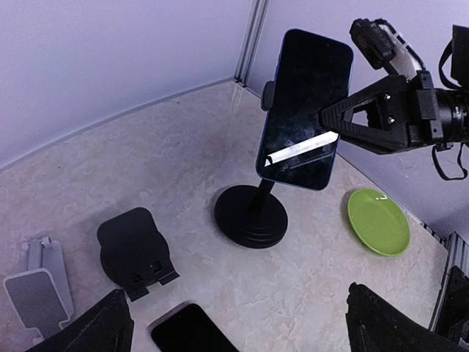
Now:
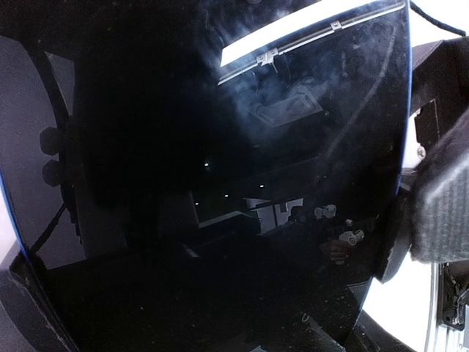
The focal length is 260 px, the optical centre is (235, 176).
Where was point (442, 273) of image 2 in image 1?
[446, 305]
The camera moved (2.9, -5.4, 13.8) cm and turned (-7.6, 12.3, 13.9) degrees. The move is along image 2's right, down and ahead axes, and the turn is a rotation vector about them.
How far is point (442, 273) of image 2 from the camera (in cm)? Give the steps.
In image 1: (446, 305)
Lens distortion: too large to triangulate
Depth ≈ 29.2 cm
